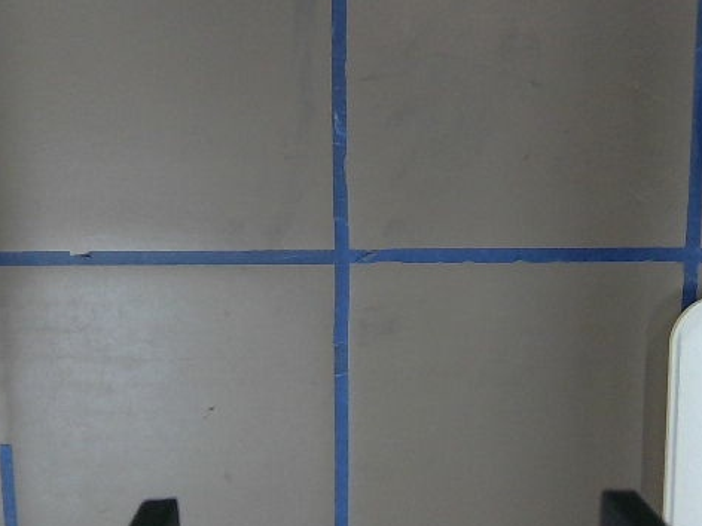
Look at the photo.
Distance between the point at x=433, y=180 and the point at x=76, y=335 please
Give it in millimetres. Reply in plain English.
The vector from the point at x=433, y=180 to the point at x=76, y=335 has a length of 274 millimetres.
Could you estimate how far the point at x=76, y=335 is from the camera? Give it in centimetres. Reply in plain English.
Looking through the camera, the point at x=76, y=335 is about 49.0 centimetres away.
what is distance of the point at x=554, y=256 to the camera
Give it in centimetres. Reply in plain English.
The point at x=554, y=256 appears at a camera distance of 47.6 centimetres.
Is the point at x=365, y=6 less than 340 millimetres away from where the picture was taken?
No
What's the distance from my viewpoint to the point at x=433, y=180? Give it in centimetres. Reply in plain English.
The point at x=433, y=180 is at a depth of 47.0 centimetres.
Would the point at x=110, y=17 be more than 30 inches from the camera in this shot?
No
